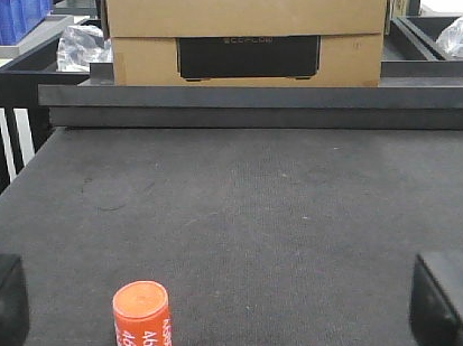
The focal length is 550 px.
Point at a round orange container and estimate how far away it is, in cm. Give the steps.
Location: (140, 304)
Endpoints: (117, 338), (171, 332)
Size in the image = √((171 − 117)² + (338 − 332)²) = 54 px
Physical size ≈ 4.4 cm
Distance from the camera = focal length × physical size ÷ size in the image = 550 × 4.4 ÷ 54 = 44.8 cm
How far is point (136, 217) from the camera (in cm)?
72.8
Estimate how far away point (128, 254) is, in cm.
65.5
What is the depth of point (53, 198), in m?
0.785
